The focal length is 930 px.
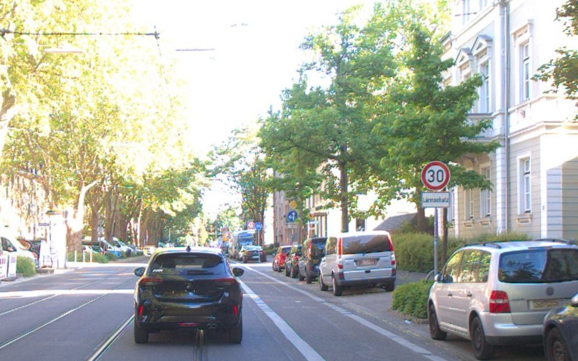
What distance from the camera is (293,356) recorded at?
42.3ft

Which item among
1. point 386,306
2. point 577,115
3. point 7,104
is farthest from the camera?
point 7,104

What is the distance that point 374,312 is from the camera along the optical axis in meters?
22.6

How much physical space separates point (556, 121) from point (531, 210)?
311 centimetres

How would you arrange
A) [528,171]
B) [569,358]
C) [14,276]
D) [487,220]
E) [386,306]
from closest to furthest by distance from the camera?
[569,358] → [386,306] → [528,171] → [487,220] → [14,276]

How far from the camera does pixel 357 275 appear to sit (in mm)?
28518

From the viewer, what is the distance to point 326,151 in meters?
33.9

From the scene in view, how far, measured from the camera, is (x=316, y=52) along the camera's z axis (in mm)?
34558

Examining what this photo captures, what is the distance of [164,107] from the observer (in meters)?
76.2

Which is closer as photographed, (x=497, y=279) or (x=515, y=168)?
(x=497, y=279)

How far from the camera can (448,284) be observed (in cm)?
1570

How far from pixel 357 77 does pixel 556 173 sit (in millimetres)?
9188

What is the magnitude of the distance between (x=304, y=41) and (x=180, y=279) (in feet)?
75.2

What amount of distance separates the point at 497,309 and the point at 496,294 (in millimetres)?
212

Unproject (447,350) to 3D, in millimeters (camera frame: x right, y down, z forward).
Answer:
(2515, 2588, 14808)

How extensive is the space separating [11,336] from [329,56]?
2163 centimetres

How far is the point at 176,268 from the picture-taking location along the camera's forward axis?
45.0ft

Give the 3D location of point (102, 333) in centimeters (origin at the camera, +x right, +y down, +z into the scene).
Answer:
(-327, 255, 1602)

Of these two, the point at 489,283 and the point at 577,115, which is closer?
the point at 489,283

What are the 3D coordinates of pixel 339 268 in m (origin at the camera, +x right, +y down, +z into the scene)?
(1.54, 2.60, 28.55)

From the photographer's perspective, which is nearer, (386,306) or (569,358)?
(569,358)

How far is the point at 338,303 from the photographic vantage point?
86.9 feet

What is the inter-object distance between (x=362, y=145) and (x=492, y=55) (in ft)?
19.0
